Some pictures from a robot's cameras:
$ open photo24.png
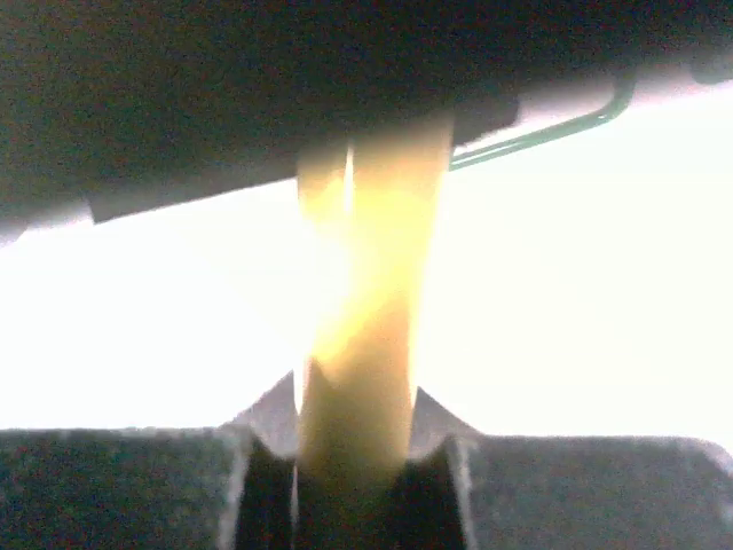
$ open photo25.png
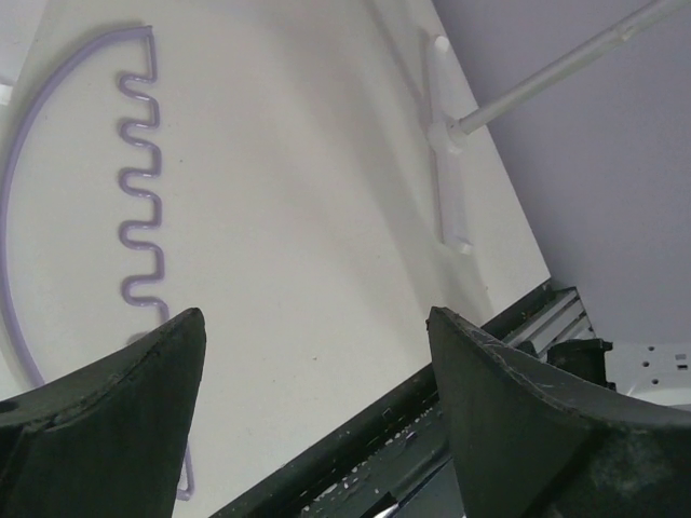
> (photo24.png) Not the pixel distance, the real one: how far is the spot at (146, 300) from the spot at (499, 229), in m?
~0.399 m
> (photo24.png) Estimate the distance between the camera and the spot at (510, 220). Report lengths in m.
~0.496 m
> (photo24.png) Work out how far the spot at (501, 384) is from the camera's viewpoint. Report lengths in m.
~0.431 m
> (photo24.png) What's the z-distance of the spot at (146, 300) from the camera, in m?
~0.560 m
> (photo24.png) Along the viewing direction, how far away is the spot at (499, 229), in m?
~0.495 m
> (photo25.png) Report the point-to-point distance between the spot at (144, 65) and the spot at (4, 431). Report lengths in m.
~0.446 m
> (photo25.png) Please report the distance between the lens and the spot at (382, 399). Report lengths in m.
~0.501 m
